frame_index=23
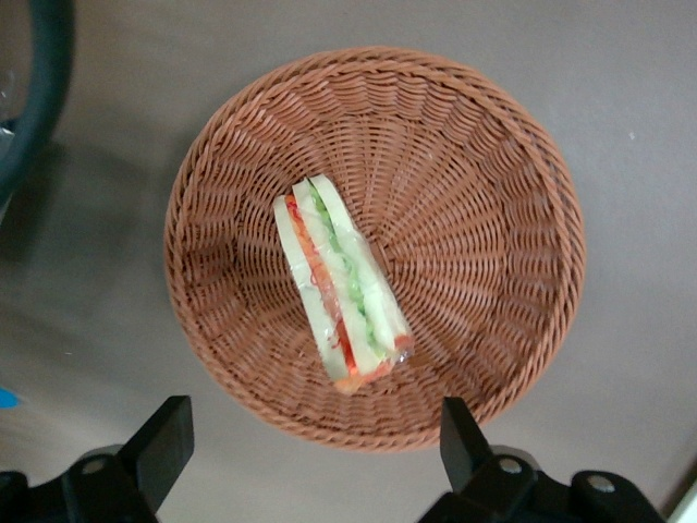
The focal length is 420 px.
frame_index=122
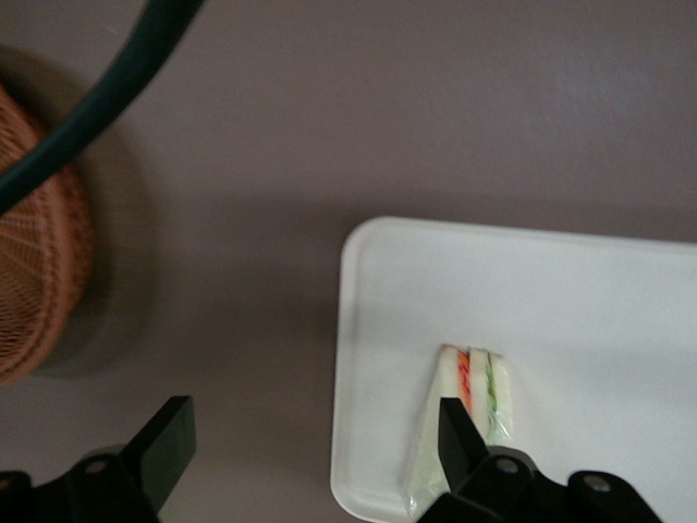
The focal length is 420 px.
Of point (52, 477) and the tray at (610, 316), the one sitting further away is point (52, 477).
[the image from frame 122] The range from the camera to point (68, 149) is fourteen centimetres.
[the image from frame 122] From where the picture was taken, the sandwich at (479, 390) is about thirty-one centimetres away.
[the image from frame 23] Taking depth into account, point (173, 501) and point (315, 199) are thirty-six centimetres apart.
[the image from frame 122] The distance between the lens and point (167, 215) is thirty-four centimetres.
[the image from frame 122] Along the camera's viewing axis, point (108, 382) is forty centimetres out.
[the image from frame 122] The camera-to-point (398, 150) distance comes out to twenty-nine centimetres.
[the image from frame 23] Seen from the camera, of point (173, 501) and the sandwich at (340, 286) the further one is point (173, 501).
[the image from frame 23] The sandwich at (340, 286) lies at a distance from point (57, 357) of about thirty-two centimetres.
